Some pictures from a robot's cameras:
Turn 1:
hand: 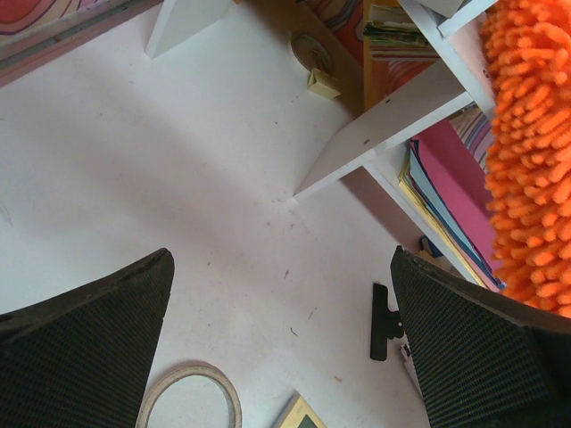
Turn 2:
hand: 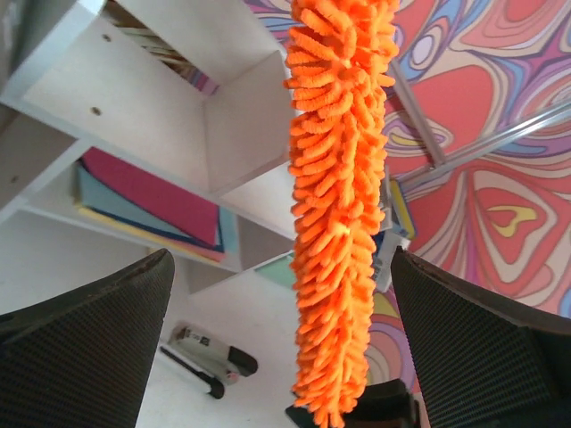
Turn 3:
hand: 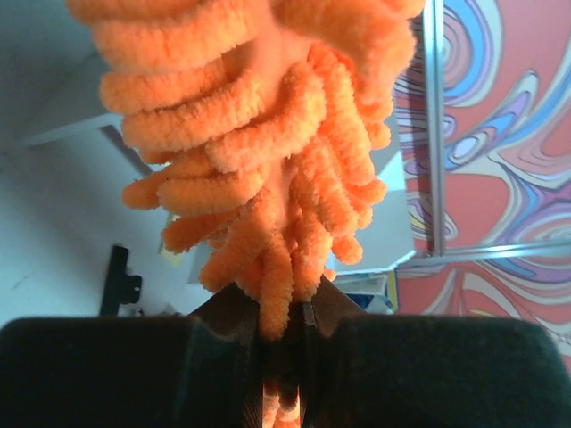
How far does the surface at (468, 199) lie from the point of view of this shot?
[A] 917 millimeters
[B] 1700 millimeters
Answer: A
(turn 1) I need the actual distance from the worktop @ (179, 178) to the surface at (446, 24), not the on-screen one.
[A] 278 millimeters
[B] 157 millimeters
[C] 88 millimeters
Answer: A
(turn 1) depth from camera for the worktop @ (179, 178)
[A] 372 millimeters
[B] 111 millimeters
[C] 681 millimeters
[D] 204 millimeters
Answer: A
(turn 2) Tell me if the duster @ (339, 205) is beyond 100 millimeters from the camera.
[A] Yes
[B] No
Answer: A
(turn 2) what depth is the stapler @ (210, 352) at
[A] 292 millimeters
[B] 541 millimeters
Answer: B
